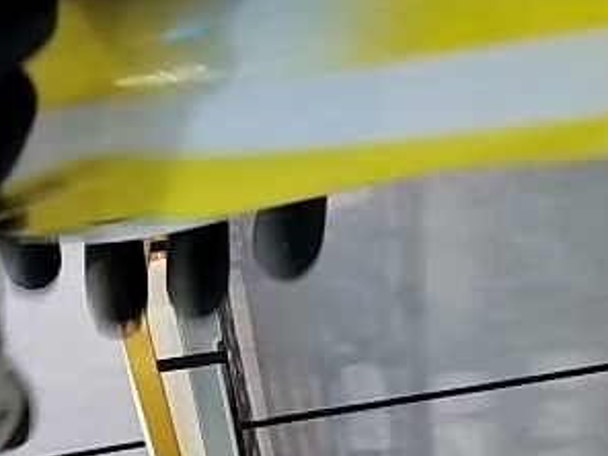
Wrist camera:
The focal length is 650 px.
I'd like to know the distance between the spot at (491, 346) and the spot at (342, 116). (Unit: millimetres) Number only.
434
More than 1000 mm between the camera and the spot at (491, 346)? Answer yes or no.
No.
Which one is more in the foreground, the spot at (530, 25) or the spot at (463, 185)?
spot at (530, 25)
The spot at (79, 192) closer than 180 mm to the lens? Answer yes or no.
Yes.
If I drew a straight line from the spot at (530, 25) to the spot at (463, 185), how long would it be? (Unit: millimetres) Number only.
351
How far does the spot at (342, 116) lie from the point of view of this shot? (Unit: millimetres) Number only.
119
